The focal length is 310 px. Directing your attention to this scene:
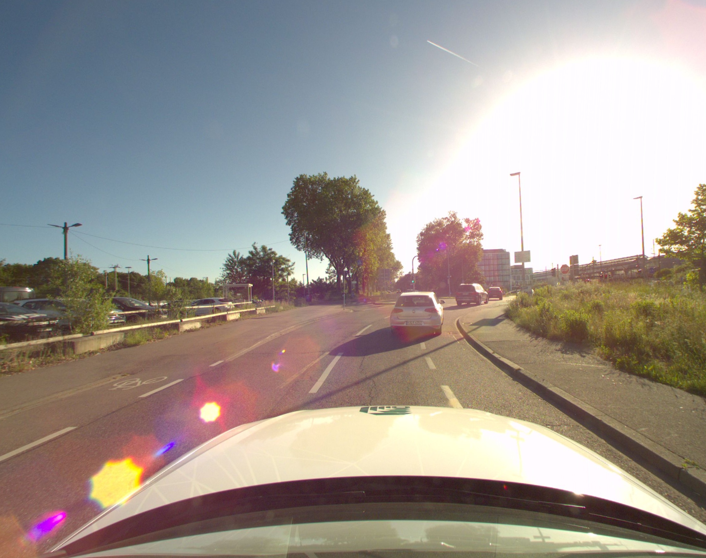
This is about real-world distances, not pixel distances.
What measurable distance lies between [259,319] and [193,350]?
8.97 meters

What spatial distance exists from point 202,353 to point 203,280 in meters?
74.8

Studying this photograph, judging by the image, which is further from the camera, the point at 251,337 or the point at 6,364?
the point at 251,337

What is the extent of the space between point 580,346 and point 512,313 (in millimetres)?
5819

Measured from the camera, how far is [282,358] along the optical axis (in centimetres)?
754

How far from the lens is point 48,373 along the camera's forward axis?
7.06 m

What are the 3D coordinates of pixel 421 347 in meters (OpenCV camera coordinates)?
(1.84, 1.80, 8.02)

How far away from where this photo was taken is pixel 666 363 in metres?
4.76

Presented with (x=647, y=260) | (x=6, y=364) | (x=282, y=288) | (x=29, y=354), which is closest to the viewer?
(x=6, y=364)

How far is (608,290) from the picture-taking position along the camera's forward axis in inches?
668

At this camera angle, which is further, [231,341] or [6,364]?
[231,341]

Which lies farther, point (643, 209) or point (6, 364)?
point (643, 209)

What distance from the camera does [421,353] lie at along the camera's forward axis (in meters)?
7.34

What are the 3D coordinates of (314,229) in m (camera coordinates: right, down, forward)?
(-6.28, -8.21, 52.64)

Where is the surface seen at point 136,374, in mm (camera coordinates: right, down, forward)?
(-4619, 2034, 7020)

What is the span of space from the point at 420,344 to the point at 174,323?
1029cm

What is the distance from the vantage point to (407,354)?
7.10 m

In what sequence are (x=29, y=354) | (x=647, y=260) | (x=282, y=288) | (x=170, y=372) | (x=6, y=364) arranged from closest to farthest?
(x=170, y=372), (x=6, y=364), (x=29, y=354), (x=647, y=260), (x=282, y=288)

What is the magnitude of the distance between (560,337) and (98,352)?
1262 centimetres

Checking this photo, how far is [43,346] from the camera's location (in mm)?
8908

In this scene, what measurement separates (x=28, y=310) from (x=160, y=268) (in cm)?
492

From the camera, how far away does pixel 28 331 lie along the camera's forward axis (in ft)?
37.2

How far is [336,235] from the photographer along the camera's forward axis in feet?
169
